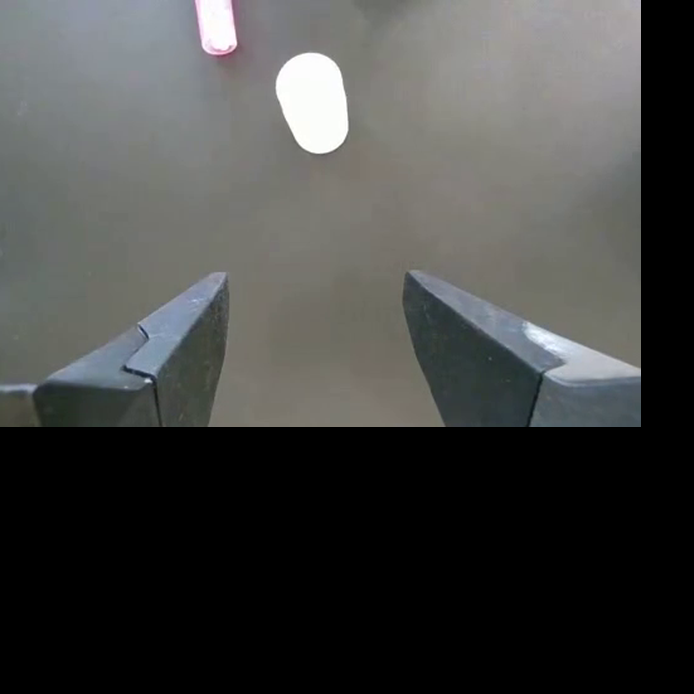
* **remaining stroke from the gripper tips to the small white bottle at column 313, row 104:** 0.106 metres
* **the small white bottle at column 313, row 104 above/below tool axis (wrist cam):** up: 0.042 metres
